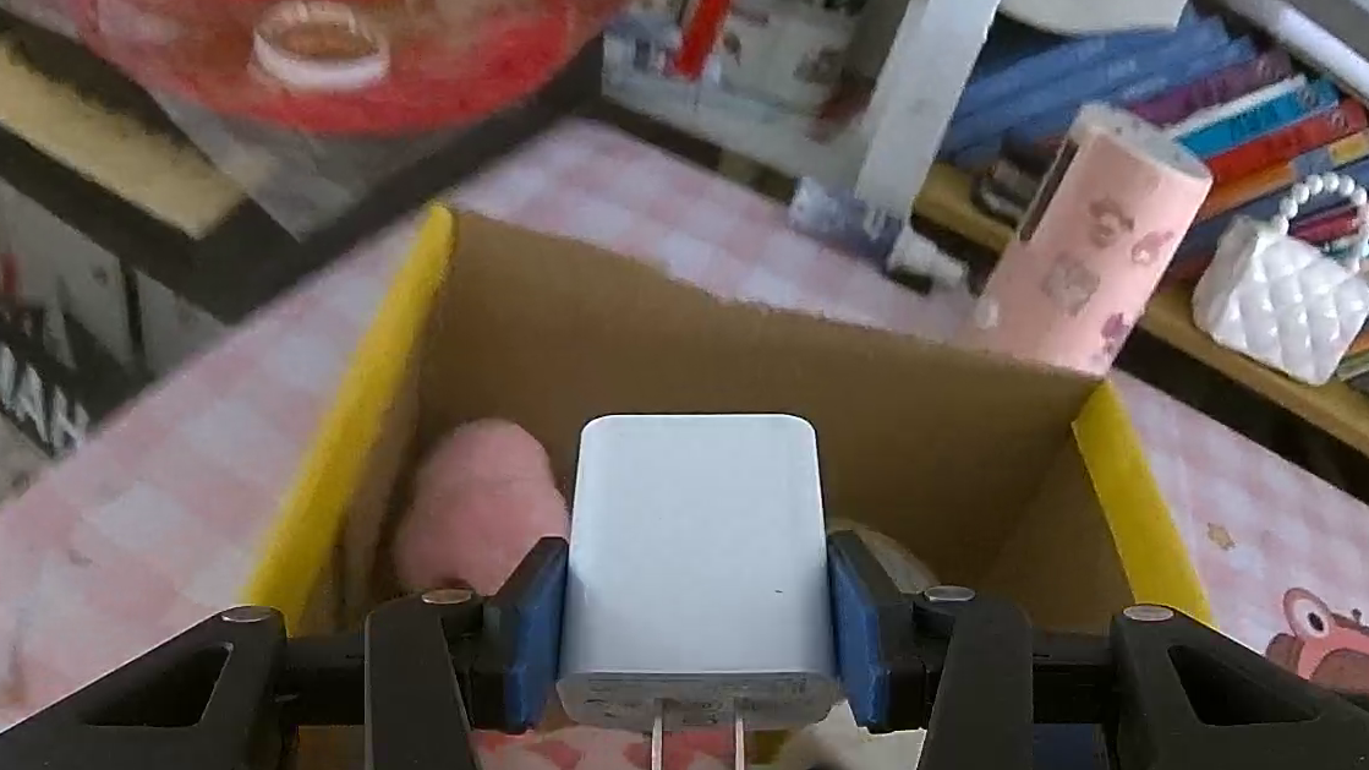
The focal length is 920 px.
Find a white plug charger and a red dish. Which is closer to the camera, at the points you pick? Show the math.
White plug charger: at (699, 556), depth ≈ 12.6 cm
Red dish: at (467, 64), depth ≈ 50.4 cm
Comparison: 12.6 < 50.4
Closer to the camera: white plug charger
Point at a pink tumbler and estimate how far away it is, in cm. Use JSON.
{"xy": [1094, 250], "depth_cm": 43.6}
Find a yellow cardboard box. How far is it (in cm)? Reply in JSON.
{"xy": [1131, 482], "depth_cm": 27.4}
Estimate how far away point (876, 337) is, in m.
0.294
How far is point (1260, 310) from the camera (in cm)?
53.6
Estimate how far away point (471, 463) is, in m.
0.282
